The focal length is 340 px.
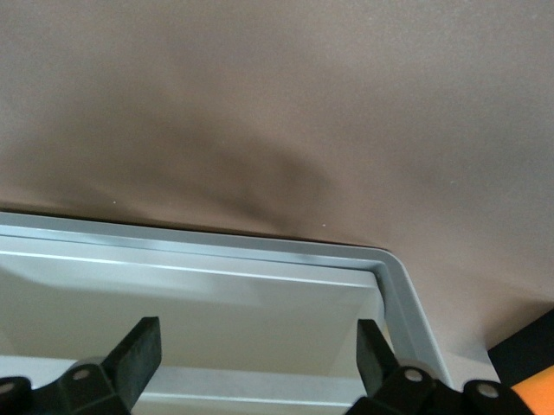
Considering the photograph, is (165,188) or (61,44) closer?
(61,44)

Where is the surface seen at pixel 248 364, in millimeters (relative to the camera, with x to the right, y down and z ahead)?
(-25, 122, 265)

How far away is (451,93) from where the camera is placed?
0.498ft

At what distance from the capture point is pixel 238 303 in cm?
21.2

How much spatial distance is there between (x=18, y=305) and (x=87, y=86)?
0.154m

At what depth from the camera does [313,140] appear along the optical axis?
169 millimetres

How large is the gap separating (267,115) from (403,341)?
0.133 m

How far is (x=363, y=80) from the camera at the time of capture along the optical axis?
15.0 centimetres

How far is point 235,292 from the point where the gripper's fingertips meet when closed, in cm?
4.5

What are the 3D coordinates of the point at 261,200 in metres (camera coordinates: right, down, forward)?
(-0.010, -0.006, 0.194)

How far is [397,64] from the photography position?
14.5 cm

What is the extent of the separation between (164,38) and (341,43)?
7.5cm

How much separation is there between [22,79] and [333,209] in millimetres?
168

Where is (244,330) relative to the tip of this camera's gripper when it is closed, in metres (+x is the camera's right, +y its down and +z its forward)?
(-0.014, 0.021, 0.069)

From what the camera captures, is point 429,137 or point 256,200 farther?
point 256,200

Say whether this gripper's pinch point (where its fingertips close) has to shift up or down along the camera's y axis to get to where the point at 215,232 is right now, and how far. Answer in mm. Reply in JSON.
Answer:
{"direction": "up", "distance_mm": 49}

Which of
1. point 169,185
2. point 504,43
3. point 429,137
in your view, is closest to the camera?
point 504,43

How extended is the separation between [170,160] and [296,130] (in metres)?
0.069

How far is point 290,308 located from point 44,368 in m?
0.129

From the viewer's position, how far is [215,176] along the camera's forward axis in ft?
0.605

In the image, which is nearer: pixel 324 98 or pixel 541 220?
pixel 324 98

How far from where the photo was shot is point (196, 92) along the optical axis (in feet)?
0.512

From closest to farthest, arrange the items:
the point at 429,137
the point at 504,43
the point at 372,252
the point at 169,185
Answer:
the point at 504,43 < the point at 429,137 < the point at 169,185 < the point at 372,252

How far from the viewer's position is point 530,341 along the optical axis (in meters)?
0.253

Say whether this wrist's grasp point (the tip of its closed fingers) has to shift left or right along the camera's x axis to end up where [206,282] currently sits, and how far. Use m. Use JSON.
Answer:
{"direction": "left", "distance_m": 0.033}

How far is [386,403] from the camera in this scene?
0.283 ft

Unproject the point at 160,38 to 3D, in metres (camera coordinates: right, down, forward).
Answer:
(-0.051, -0.074, 0.142)
